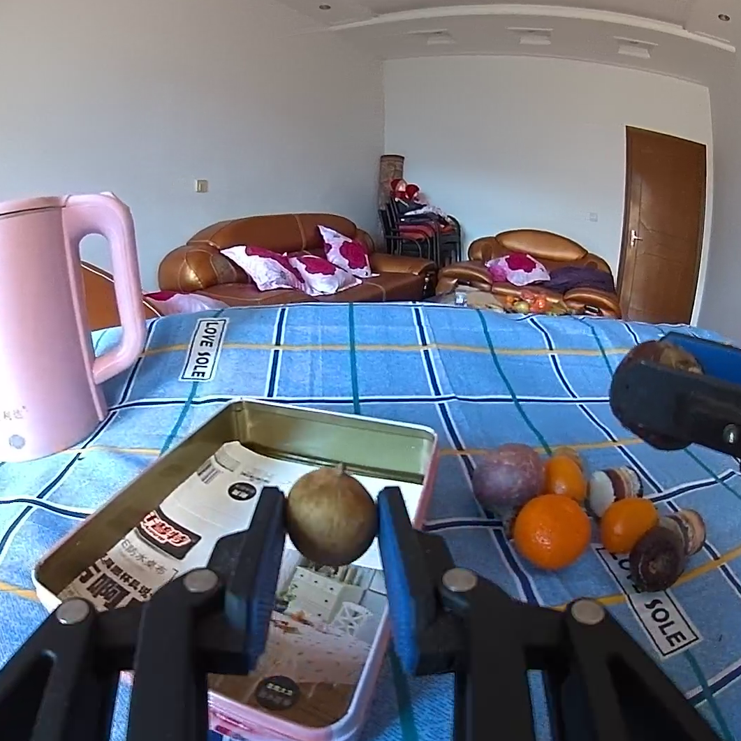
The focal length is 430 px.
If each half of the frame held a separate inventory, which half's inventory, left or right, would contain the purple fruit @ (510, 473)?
right
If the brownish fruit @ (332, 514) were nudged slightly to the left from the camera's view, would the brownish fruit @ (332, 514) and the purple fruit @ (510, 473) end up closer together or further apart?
further apart
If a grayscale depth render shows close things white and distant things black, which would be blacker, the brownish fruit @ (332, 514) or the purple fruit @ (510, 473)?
the purple fruit
